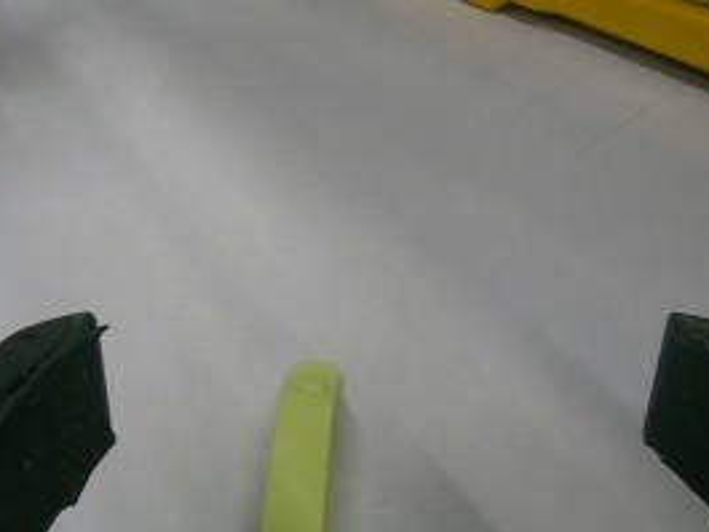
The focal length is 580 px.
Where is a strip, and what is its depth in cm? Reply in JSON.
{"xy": [298, 514], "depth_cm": 12.4}
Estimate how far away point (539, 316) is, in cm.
16.2
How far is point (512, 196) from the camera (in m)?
0.192
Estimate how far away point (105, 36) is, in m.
0.277
